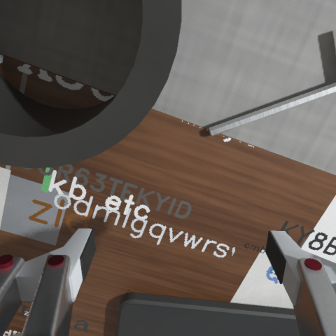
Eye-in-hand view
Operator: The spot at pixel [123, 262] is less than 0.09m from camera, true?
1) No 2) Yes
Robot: 1
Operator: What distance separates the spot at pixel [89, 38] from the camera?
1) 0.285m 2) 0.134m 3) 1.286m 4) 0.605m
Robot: 2
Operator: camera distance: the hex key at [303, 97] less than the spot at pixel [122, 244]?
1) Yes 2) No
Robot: 1
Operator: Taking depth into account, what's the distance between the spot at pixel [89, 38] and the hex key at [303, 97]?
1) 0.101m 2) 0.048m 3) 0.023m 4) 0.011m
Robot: 1
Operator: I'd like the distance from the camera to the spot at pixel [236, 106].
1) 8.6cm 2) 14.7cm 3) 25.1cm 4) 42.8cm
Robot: 2
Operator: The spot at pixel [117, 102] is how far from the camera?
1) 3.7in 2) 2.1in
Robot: 1
